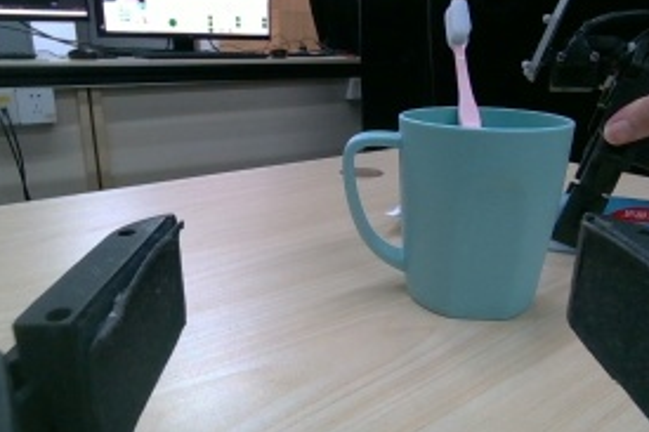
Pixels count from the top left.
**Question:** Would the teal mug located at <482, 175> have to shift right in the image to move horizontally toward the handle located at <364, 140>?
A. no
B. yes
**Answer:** A

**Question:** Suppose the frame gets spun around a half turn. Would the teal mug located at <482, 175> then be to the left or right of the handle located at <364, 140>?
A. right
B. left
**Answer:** B

